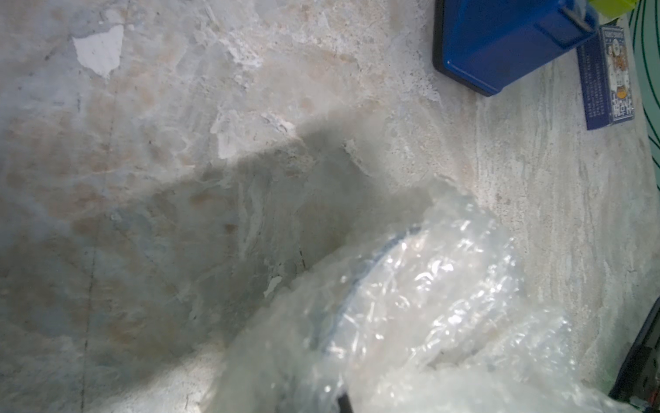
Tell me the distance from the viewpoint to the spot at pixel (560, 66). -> That's 12.0 inches.
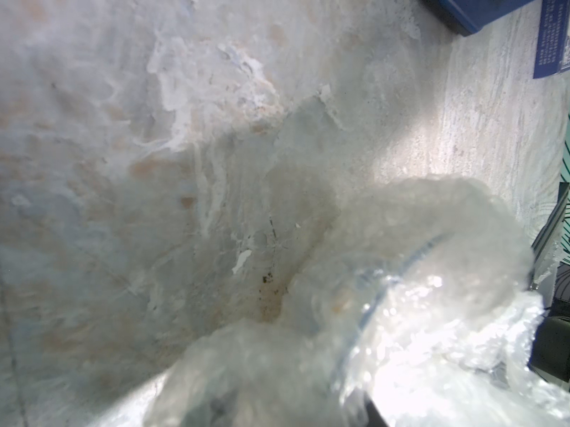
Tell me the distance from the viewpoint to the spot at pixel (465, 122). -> That's 7.9 inches.
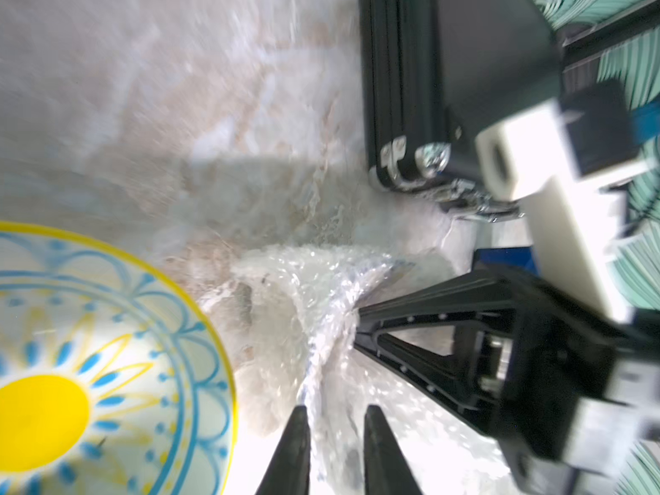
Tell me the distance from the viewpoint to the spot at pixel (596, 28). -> That's 17.7 inches.
